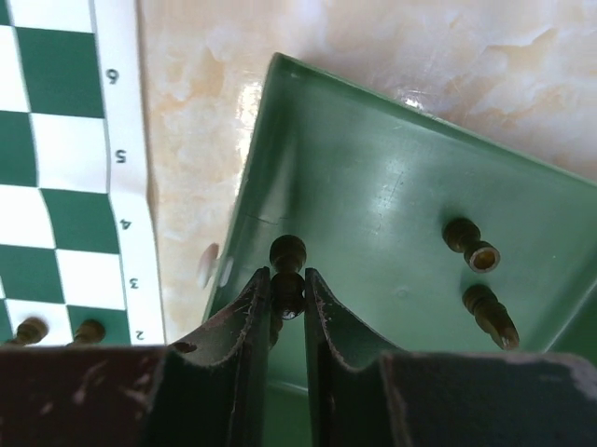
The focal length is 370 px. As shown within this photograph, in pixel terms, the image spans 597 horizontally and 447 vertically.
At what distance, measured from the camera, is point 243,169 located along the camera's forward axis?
6.80 inches

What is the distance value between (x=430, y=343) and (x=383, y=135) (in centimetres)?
12.6

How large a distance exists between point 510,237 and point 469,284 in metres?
0.033

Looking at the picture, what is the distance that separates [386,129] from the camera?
6.71 inches

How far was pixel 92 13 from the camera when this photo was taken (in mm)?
157

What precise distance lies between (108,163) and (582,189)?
235 mm

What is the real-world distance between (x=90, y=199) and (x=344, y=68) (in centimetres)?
14.4

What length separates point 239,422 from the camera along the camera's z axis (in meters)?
0.060

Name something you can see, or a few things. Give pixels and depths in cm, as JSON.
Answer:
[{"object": "dark green tray", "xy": [373, 178], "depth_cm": 18.0}]

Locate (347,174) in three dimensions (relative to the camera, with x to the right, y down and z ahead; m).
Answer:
(0.024, -0.026, 0.179)

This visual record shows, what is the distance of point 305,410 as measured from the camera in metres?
0.223

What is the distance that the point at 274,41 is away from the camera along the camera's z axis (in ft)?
0.522

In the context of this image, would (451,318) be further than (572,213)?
Yes

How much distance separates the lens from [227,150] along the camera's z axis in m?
0.179

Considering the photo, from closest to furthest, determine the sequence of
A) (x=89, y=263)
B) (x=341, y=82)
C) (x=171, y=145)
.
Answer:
1. (x=341, y=82)
2. (x=171, y=145)
3. (x=89, y=263)

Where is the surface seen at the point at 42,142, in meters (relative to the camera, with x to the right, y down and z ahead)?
(-0.127, -0.042, 0.179)

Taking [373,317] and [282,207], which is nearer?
[282,207]

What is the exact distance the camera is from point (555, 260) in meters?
0.192
